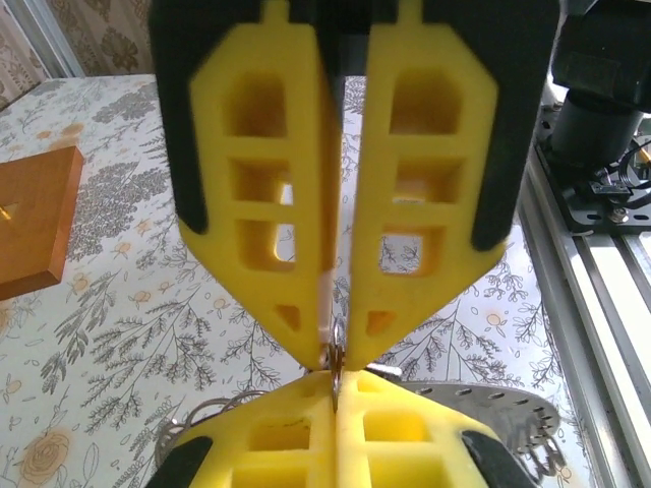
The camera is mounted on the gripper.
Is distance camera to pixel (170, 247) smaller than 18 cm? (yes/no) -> no
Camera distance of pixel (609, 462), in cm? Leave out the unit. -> 21.0
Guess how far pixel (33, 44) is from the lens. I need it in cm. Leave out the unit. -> 66.2
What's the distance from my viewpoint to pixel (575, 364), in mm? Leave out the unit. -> 248
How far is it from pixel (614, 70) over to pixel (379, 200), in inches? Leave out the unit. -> 12.6
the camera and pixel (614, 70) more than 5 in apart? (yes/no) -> yes
